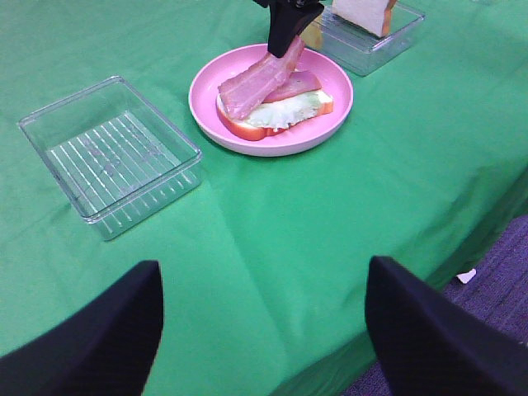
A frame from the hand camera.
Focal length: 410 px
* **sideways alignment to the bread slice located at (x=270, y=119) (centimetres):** right: 1.5
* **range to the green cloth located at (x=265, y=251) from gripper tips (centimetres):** 28.8
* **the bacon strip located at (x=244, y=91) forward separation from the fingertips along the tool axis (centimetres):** 42.1
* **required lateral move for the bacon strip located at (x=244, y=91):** left
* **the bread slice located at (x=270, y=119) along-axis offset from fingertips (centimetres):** 38.9
